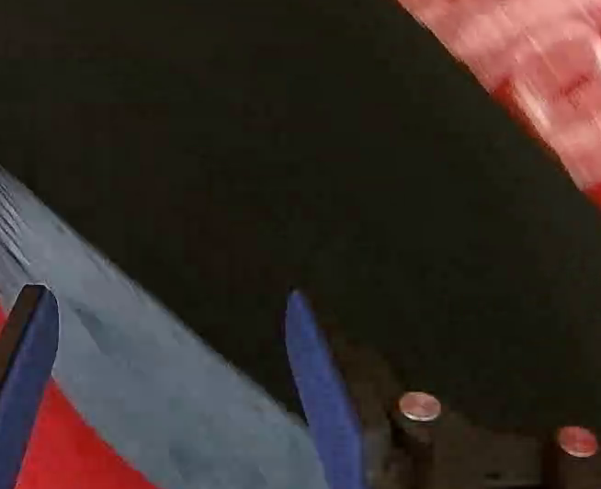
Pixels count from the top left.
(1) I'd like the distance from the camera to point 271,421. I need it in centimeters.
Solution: Approximately 16.2 centimeters.
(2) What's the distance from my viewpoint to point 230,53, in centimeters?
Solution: 16.8 centimeters from the camera.
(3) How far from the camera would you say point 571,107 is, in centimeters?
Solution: Roughly 15.6 centimeters.
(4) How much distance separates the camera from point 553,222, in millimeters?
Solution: I'd say 157 millimeters.
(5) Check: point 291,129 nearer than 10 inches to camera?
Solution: Yes.
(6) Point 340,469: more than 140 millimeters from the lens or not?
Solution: No.
